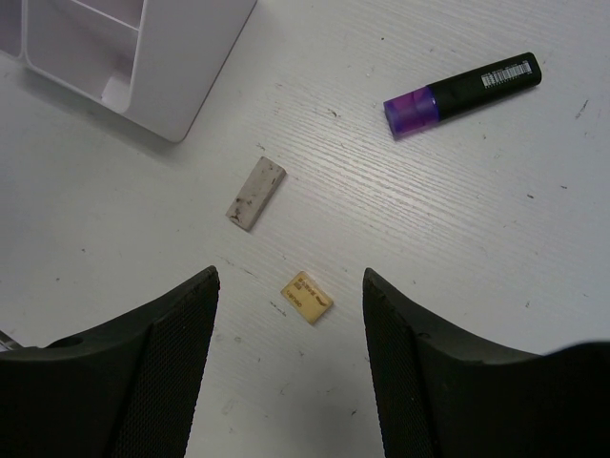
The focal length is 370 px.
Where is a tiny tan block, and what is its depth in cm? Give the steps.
Pixel: (301, 291)
Edges: (290, 281), (323, 313)
Size in pixels = √((323 − 290)² + (313 − 281)²) = 46 px
Actual size ≈ 3.3 cm
Distance from the camera = focal length × actual size ÷ size in pixels = 370 × 3.3 ÷ 46 = 26.5 cm
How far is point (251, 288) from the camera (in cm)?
28.8
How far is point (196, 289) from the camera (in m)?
0.120
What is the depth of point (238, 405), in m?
0.284
